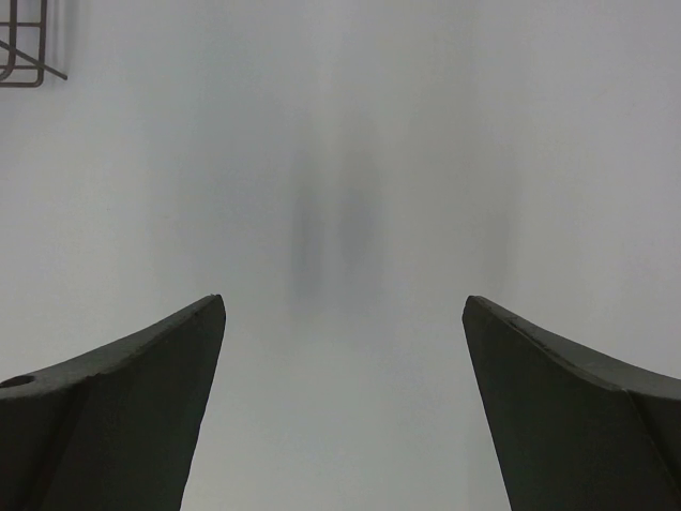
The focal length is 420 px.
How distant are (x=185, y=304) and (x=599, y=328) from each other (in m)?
0.293

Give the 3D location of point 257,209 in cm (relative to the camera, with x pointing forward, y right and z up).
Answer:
(30.0, -5.9, 3.3)

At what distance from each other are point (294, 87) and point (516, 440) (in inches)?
10.37

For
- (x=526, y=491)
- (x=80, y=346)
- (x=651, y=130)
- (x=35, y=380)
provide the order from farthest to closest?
(x=80, y=346) > (x=651, y=130) > (x=526, y=491) > (x=35, y=380)

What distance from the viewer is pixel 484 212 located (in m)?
0.288

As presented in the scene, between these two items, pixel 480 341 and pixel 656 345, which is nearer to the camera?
pixel 480 341

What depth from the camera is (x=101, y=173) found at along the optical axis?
0.308 metres

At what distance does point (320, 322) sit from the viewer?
0.981 feet

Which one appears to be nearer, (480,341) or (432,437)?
(480,341)

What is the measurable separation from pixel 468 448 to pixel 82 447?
0.280 metres

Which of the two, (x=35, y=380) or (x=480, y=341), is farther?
(x=480, y=341)

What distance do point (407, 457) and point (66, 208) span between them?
12.18 inches

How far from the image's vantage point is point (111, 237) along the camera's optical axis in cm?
30.9

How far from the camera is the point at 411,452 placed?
0.297 meters

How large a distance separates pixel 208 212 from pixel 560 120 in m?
0.254

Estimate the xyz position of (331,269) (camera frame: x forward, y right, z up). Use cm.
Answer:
(29.7, -0.6, -1.0)

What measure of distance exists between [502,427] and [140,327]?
27.4cm

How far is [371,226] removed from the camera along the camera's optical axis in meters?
0.294

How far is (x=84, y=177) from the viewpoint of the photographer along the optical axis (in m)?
0.309

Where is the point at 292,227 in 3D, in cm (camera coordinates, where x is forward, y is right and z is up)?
(29.8, -3.4, 2.0)

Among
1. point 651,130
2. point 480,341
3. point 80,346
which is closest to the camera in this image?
point 480,341

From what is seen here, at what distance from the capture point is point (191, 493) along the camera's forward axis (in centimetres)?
31.1

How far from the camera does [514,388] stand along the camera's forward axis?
107mm
